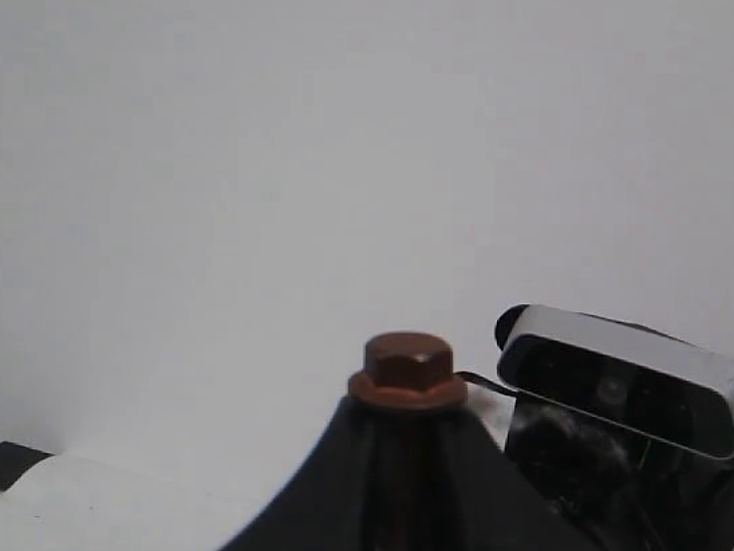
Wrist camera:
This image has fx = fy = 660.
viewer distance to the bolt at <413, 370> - 4.2 inches
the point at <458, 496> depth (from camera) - 3.3 inches
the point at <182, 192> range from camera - 26.0 inches
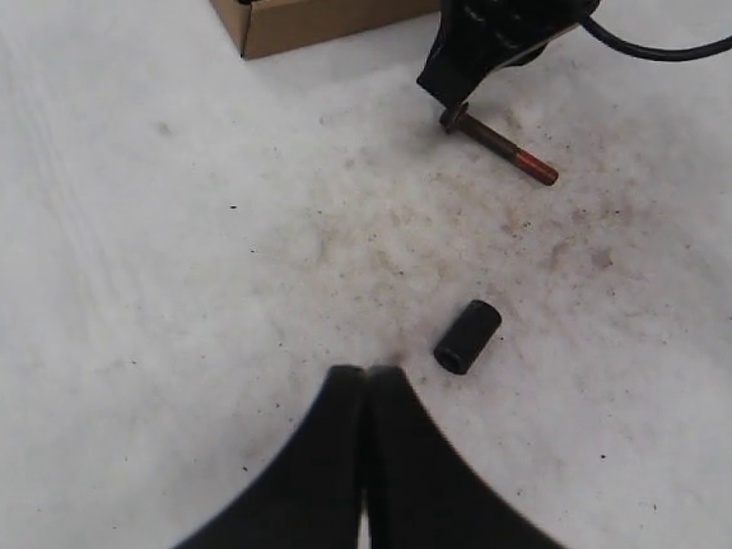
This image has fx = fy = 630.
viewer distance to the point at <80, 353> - 10.4 inches
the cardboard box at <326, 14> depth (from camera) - 13.2 inches
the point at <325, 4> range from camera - 12.9 inches
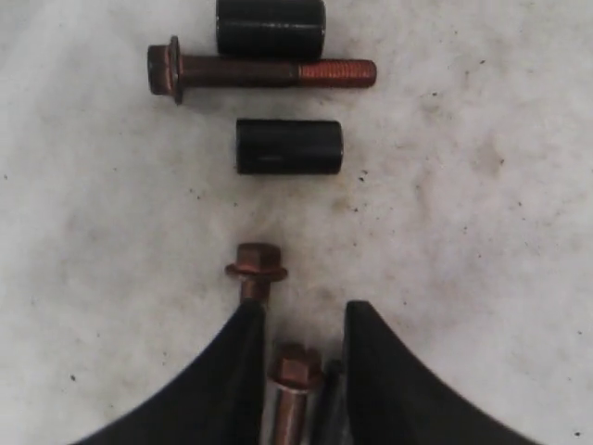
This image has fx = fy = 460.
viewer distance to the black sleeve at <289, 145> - 5.6 inches
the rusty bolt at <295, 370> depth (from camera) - 5.8 inches
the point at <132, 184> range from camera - 6.0 inches
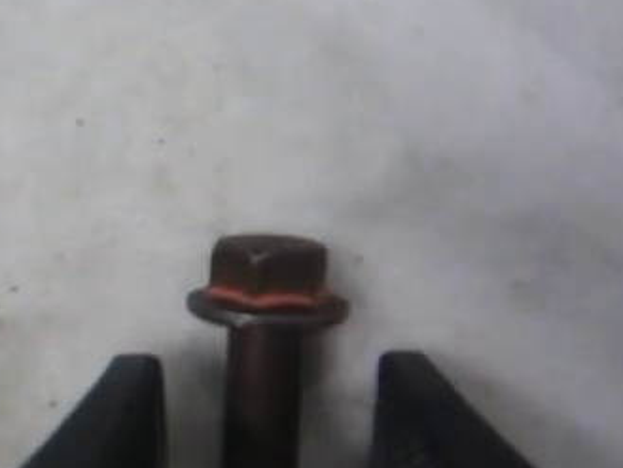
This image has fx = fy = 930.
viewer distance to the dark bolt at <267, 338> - 4.5 inches
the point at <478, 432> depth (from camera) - 3.8 inches
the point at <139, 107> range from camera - 5.0 inches
